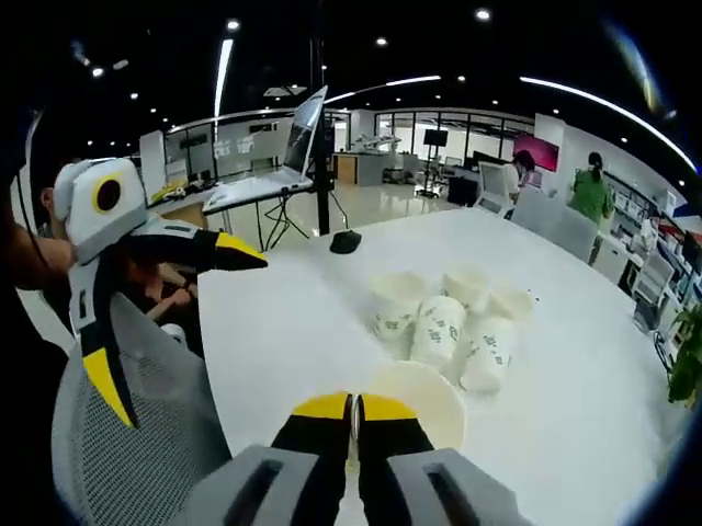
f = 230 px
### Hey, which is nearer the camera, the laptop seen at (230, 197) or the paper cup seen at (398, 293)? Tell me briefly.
The paper cup, I think.

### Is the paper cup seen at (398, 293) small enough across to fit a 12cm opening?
yes

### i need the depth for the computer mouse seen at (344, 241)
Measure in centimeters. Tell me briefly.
The computer mouse seen at (344, 241) sits about 55.2cm away.

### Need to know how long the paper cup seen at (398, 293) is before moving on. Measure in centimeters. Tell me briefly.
Estimated 8.8cm.

